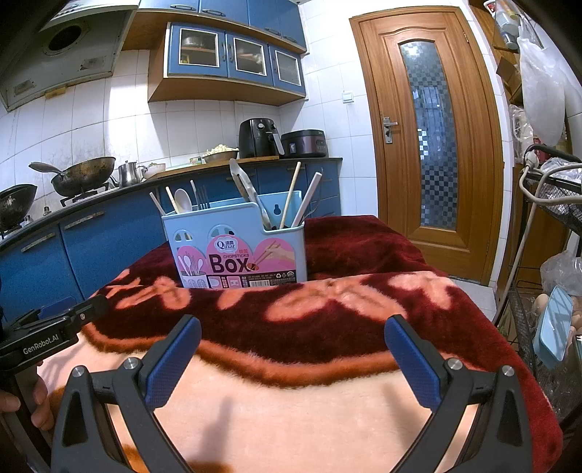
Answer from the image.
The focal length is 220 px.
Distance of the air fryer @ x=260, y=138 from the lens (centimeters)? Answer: 116.7 centimeters
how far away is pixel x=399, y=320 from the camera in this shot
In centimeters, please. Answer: 9.8 centimeters
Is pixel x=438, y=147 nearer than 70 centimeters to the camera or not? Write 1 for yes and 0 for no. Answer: 0
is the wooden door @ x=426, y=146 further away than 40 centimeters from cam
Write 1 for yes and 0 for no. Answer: 1
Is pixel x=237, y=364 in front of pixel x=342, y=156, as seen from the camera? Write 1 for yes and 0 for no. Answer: 1
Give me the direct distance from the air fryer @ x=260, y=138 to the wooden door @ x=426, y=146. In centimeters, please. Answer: 100.9 centimeters
